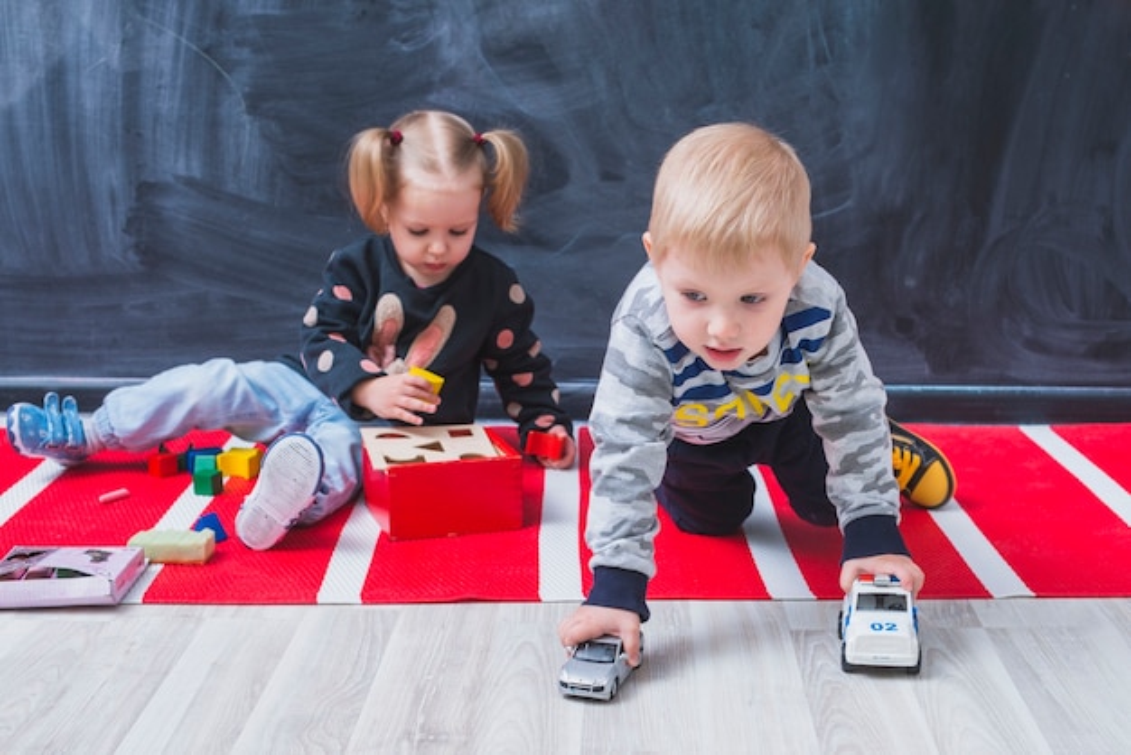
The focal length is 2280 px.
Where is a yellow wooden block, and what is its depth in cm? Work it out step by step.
Position in the image: (176, 544)
Opposite edges: (127, 544), (215, 546)
Apparent span = √((215 - 127)² + (546 - 544)²) = 88 px
Actual span ≈ 8.8 cm
Depth = focal length · actual span / apparent span = 2280 · 8.8 / 88 = 228.0 cm
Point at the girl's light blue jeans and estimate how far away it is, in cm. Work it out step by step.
Position in the image: (239, 414)
Opposite edges: (112, 392), (358, 443)
Apparent span = √((358 - 112)² + (443 - 392)²) = 251 px
Actual span ≈ 28.2 cm
Depth = focal length · actual span / apparent span = 2280 · 28.2 / 251 = 256.2 cm
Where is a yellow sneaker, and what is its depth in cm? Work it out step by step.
Position in the image: (920, 468)
Opposite edges: (889, 419), (942, 504)
Apparent span = √((942 - 889)² + (504 - 419)²) = 100 px
Actual span ≈ 10.5 cm
Depth = focal length · actual span / apparent span = 2280 · 10.5 / 100 = 239.4 cm
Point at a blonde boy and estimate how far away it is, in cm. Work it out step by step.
Position in the image: (732, 383)
Opposite edges: (635, 661), (754, 127)
Apparent span = √((754 - 635)² + (661 - 127)²) = 547 px
Actual span ≈ 50.4 cm
Depth = focal length · actual span / apparent span = 2280 · 50.4 / 547 = 210.1 cm
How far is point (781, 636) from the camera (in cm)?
212.1
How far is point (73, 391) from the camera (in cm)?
279.7
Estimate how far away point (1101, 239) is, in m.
2.72
